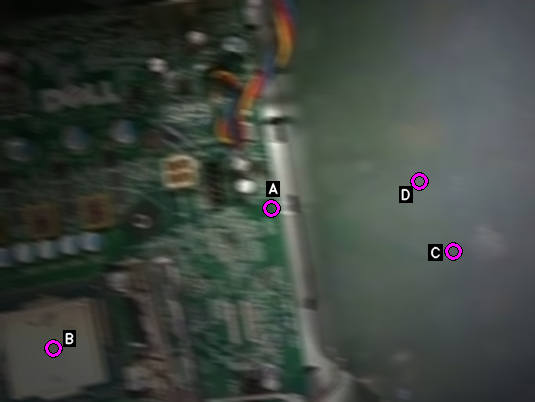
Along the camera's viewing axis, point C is 12.0 cm out.
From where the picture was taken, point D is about 12.9 cm away.
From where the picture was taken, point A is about 21.9 cm away.
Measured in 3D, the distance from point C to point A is 10.5 cm.
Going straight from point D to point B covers 13.3 cm.
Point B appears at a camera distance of 19.3 cm.
